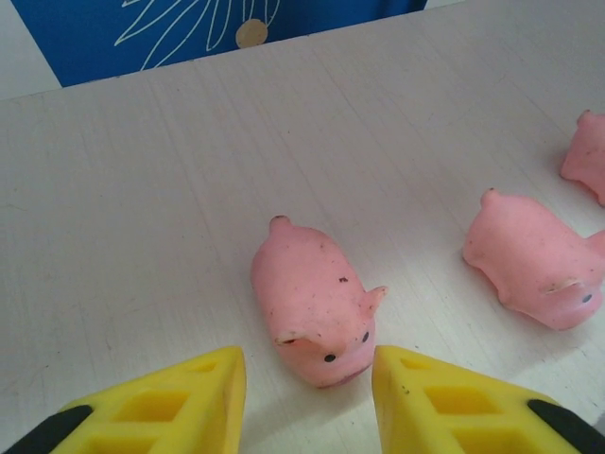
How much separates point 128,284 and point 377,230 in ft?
0.29

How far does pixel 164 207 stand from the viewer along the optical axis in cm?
13.5

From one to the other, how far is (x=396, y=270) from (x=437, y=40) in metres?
0.14

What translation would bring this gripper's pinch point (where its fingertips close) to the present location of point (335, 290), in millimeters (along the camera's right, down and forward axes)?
(7, -18, 7)

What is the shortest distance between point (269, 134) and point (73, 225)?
0.08 m

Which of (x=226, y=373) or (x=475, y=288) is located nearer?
(x=226, y=373)

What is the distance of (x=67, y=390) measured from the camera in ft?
0.34

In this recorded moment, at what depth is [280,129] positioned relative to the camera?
15.8cm

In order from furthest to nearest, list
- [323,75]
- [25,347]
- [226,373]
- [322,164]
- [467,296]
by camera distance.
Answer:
[323,75] → [322,164] → [467,296] → [25,347] → [226,373]

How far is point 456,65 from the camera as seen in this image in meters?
0.19

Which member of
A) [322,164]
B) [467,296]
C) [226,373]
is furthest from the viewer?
[322,164]

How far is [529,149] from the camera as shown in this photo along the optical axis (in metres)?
0.17

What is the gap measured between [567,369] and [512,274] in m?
0.04

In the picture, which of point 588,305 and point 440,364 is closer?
point 440,364

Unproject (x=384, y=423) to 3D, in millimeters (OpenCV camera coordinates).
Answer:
(18, 44, 83)

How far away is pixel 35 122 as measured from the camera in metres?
0.15

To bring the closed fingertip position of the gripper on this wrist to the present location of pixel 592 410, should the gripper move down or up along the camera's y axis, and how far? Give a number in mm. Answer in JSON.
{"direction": "down", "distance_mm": 23}

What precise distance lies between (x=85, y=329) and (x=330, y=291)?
0.08m

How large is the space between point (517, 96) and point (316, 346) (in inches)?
6.57

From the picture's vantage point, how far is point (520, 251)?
115 mm

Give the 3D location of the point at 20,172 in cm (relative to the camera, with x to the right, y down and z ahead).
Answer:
(-10.4, -2.0, 13.5)

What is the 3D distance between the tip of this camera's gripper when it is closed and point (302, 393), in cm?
2.2

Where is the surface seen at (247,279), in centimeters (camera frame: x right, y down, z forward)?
(-1.9, 1.8, 12.5)

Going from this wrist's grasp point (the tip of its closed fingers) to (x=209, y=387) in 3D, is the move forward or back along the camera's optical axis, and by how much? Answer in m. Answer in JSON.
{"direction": "back", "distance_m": 0.023}

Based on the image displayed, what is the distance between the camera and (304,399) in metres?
0.11

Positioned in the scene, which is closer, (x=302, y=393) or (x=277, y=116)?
(x=302, y=393)

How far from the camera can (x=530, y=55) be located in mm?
201
